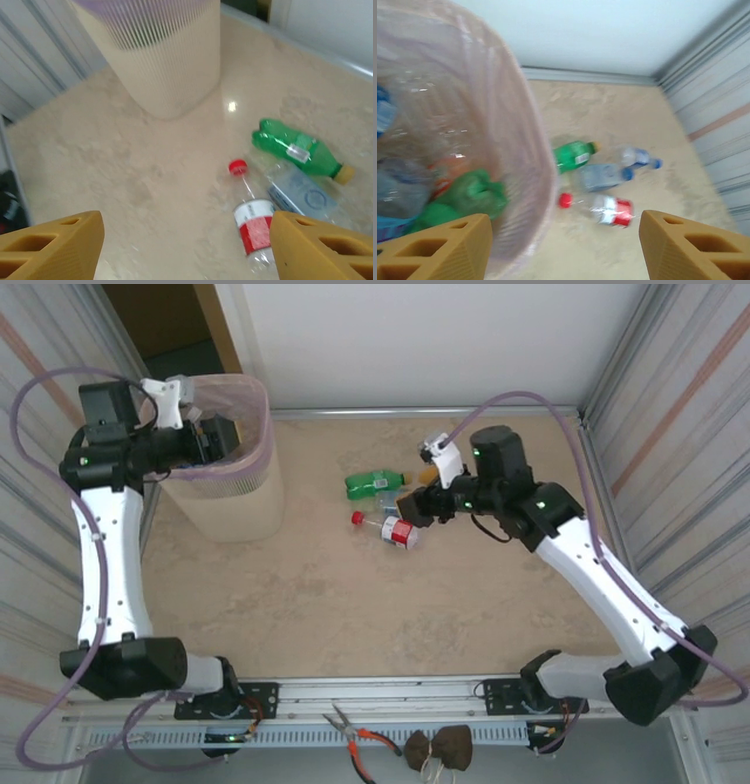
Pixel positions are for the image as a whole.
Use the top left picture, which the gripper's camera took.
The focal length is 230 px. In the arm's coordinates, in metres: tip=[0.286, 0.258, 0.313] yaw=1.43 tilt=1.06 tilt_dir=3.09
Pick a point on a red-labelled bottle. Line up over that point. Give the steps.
Red-labelled bottle: pixel (253, 224)
Spot straight below the gripper: (218, 271)
Error right in the picture ≈ 0.053 m
Error up in the picture ≈ 0.051 m
Picture right, in the arm's axes = (cos(yaw), sin(yaw)) = (cos(1.43), sin(1.43)) = (0.140, 0.990)
Picture up, in the arm's axes = (-sin(yaw), cos(yaw)) = (-0.990, 0.140)
Move = error right * picture right + error up * picture up = 0.053 * (0.140, 0.990) + 0.051 * (-0.990, 0.140) = (-0.043, 0.060) m
New position = tip + move = (0.286, 0.258) + (-0.043, 0.060) = (0.243, 0.318) m
Distance to move = sqrt((-0.043)^2 + 0.060^2) = 0.074 m
Lined up before moving (within 0.02 m)? 0.074 >= 0.02, so no
